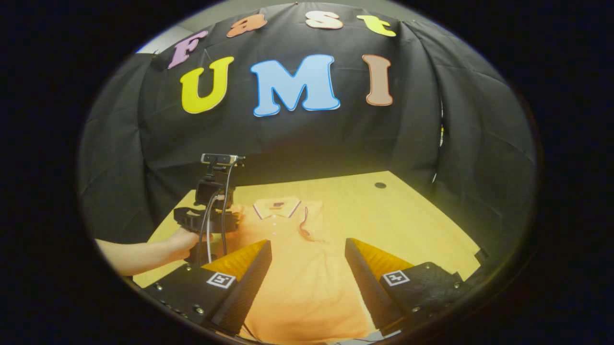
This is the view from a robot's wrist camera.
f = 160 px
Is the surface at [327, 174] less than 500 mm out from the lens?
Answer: No.
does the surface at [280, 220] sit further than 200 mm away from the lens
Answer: Yes.
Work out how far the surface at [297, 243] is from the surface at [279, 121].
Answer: 505 mm.
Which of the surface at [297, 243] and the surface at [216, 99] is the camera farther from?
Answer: The surface at [216, 99].
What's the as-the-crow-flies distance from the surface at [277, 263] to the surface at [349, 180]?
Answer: 527 mm.
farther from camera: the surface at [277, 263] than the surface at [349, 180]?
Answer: No.
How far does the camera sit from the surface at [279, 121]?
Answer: 578 mm.
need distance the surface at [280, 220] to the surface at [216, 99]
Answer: 603 mm.
